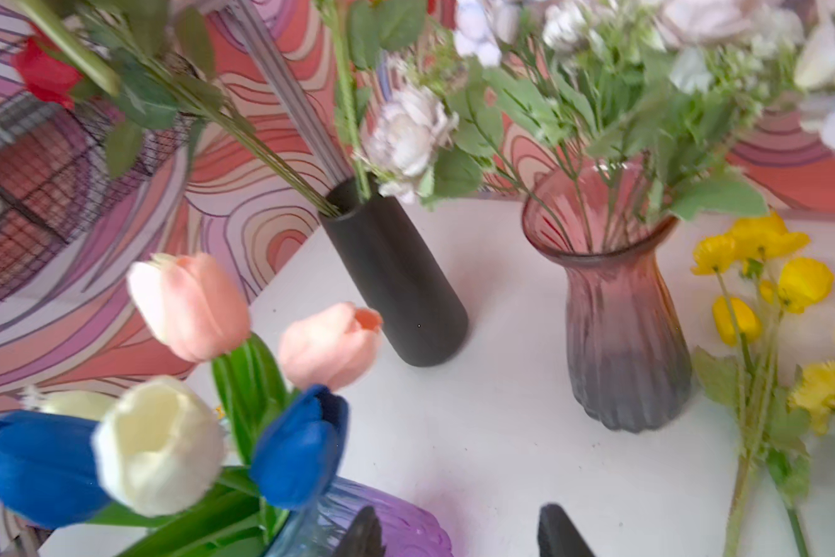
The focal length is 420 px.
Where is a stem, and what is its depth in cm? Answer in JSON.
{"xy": [795, 520], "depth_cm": 30.2}
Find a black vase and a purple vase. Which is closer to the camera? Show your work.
Black vase: at (391, 265), depth ~ 43.7 cm
Purple vase: at (589, 226), depth ~ 29.9 cm
Compare the depths: 29.9 < 43.7
Answer: purple vase
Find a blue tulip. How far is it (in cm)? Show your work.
Position in the image: (34, 462)
Opposite edges: (26, 410), (46, 528)
Size in pixels = sqrt((46 - 26)**2 + (528 - 410)**2) = 120 px
Actual size ~ 3.8 cm
Depth = focal length * actual size / size in pixels = 420 * 3.8 / 120 = 13.3 cm
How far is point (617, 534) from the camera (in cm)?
33.9
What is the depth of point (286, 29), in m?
0.715
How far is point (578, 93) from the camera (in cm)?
24.4
